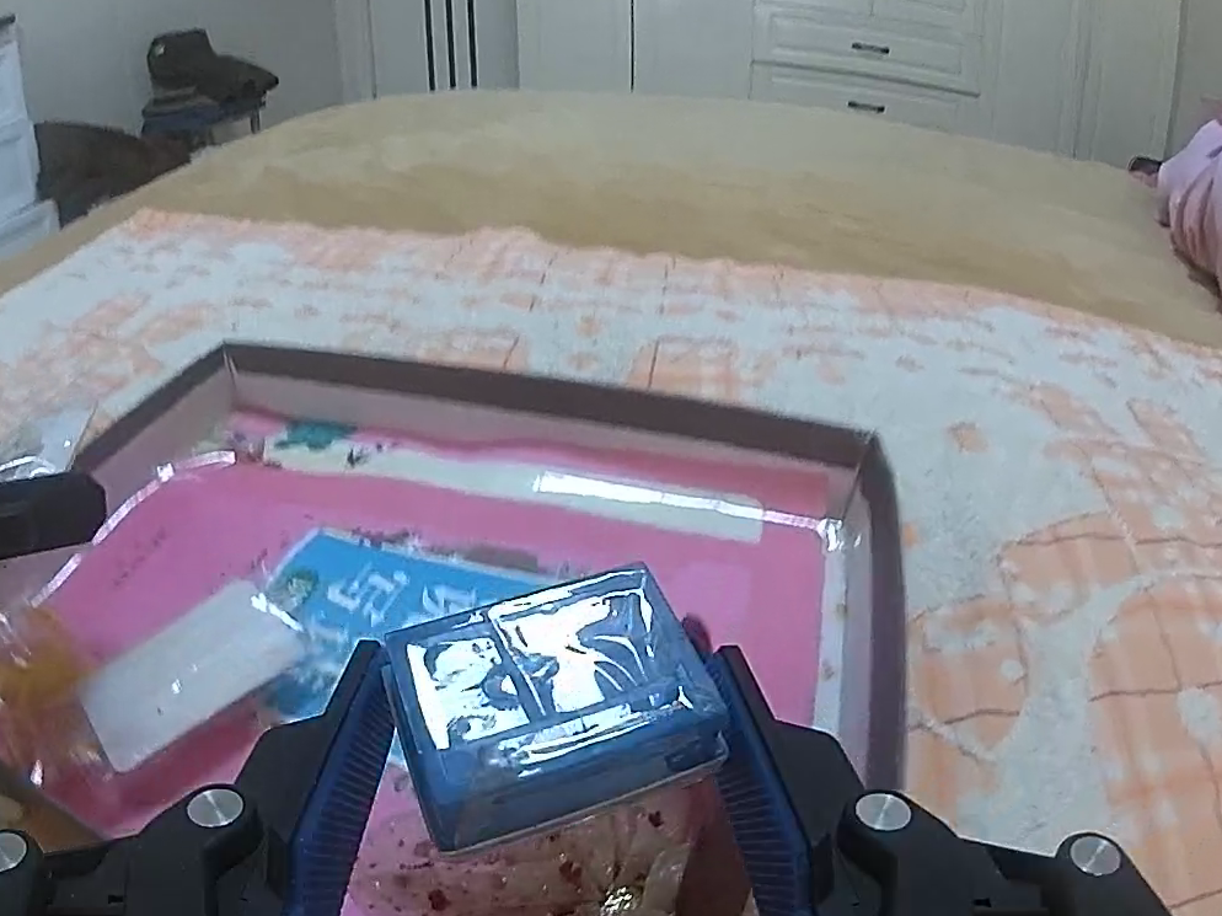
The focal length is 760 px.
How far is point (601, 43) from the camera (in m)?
2.233
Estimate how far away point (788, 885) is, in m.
0.072
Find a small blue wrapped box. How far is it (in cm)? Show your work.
Position in the image: (557, 714)
Edges: (403, 751), (702, 661)
Apparent size = √((702 − 403)² + (751 − 661)²) = 312 px
True size ≈ 4.2 cm
Distance = focal length × true size / apparent size = 760 × 4.2 / 312 = 10.2 cm
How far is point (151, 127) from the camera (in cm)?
188.4
